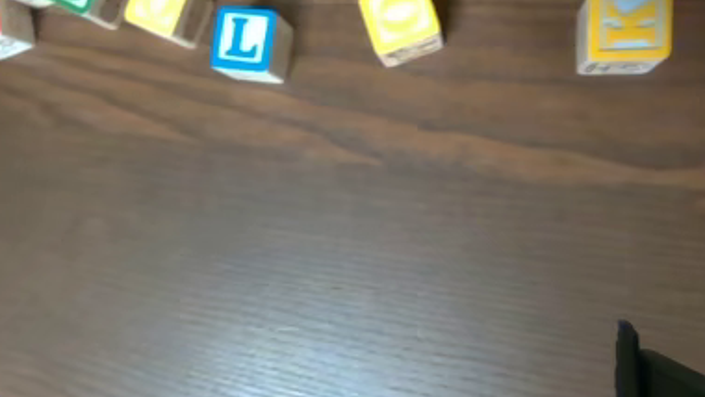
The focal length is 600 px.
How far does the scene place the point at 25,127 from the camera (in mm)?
345

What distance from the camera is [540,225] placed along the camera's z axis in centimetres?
28.9

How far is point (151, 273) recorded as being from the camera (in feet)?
1.08

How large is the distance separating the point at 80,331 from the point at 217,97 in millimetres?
158

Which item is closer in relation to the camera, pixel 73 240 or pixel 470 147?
pixel 470 147

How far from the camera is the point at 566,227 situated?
287 mm

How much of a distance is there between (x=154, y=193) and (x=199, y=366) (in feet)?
0.32

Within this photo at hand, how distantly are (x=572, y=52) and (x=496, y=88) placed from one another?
0.120ft

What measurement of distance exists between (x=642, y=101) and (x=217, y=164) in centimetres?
20.7

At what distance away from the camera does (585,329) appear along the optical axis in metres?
0.28

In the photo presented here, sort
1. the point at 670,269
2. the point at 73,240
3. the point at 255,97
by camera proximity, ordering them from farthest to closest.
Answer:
the point at 73,240 > the point at 255,97 > the point at 670,269

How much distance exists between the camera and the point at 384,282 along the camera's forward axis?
30.3 centimetres

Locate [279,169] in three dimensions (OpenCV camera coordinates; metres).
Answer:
(-0.039, -0.015, 0.314)

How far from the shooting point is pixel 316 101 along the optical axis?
310mm

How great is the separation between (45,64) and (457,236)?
0.844ft

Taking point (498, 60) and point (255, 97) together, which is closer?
point (498, 60)

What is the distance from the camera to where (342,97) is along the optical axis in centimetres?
30.8

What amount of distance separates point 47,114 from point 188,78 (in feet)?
0.31

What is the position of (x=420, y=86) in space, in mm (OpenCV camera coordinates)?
(32, -55, 300)

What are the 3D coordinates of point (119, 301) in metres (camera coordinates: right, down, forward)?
(-0.133, 0.059, 0.332)

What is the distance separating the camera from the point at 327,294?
308 millimetres

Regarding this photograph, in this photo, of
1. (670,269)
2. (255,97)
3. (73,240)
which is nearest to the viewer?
(670,269)

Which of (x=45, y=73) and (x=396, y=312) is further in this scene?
(x=45, y=73)
